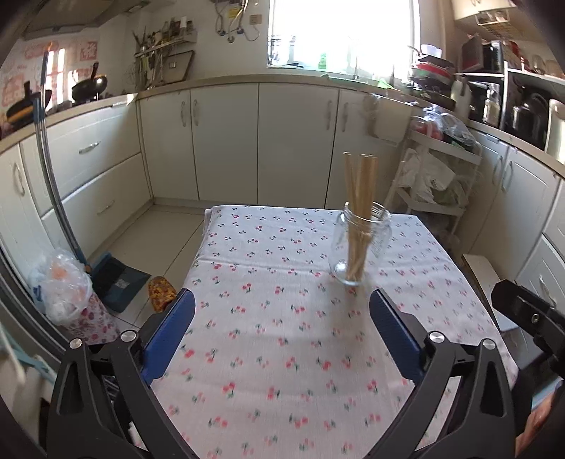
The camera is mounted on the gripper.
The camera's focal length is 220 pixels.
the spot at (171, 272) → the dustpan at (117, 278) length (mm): 262
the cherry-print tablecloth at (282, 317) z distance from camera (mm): 271
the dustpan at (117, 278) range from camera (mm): 670
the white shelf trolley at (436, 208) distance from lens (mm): 794
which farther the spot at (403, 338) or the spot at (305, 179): spot at (305, 179)
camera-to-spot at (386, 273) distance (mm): 344
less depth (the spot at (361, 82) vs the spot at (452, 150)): spot at (452, 150)
